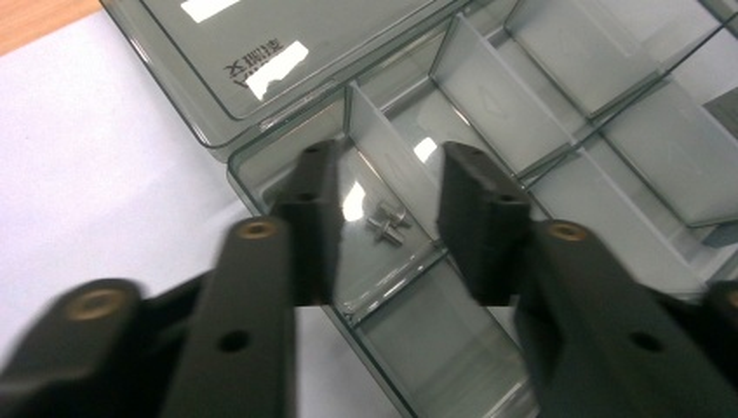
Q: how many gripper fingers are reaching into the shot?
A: Two
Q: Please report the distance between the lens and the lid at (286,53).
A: 163 mm
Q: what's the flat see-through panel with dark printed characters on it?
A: The organizer's lid
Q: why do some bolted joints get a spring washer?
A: It helps keep tension on the joint so the fastener is less likely to work loose.
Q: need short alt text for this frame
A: Gripper over a clear divided organizer box
